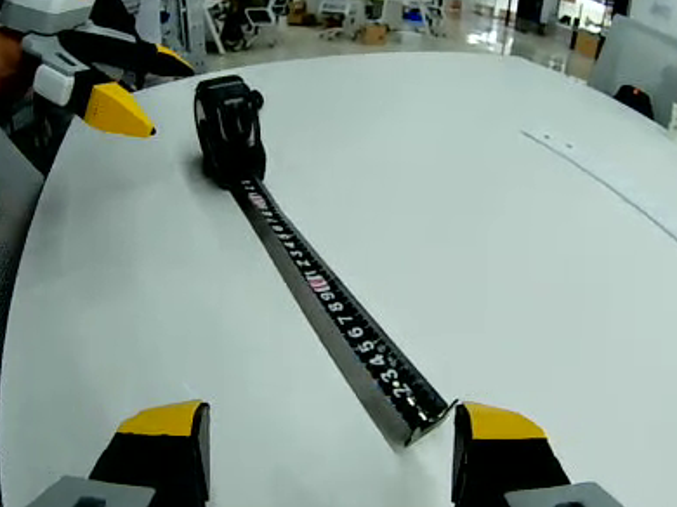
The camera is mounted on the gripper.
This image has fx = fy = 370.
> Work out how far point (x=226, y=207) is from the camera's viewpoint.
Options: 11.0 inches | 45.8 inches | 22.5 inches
11.0 inches
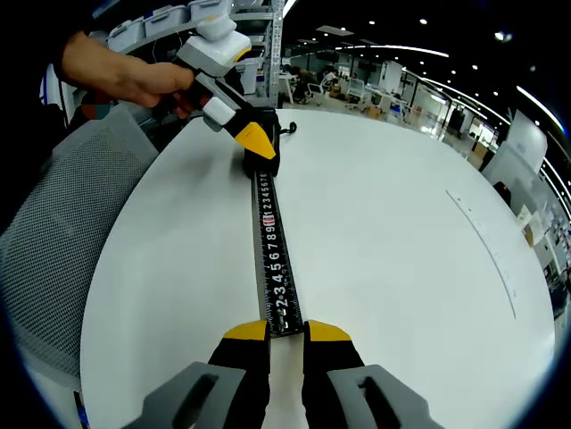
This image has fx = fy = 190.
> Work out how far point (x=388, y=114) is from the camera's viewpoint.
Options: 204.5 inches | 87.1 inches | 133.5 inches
133.5 inches
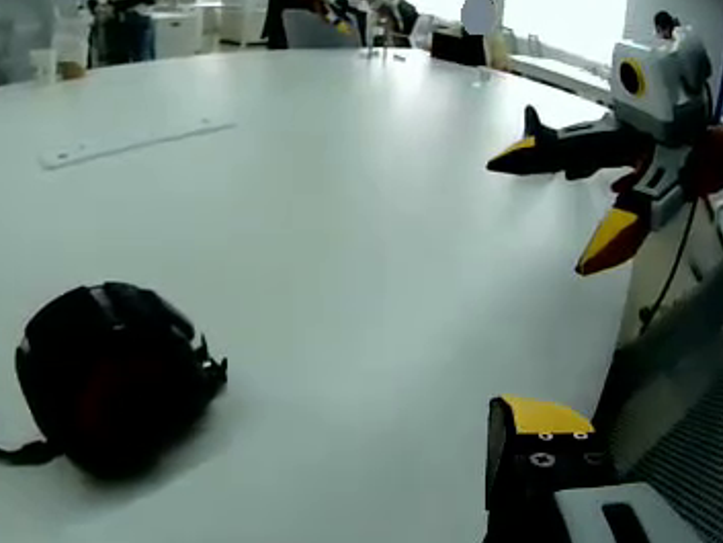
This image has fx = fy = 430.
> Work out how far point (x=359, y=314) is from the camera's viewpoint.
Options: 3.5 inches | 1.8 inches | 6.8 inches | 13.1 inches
13.1 inches
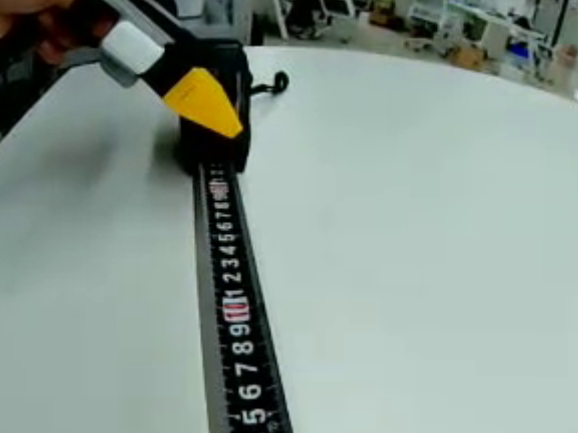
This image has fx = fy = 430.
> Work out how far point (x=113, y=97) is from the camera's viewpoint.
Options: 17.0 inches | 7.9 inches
17.0 inches
